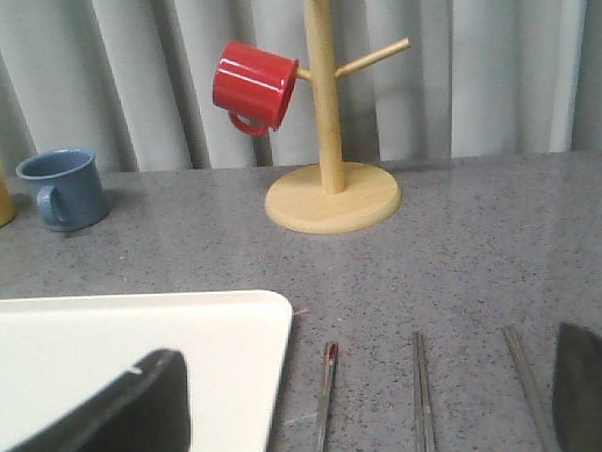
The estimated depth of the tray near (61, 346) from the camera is 45 cm.
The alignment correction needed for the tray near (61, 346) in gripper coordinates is 24 cm to the left and 17 cm down.
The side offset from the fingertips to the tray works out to 24 cm to the left.
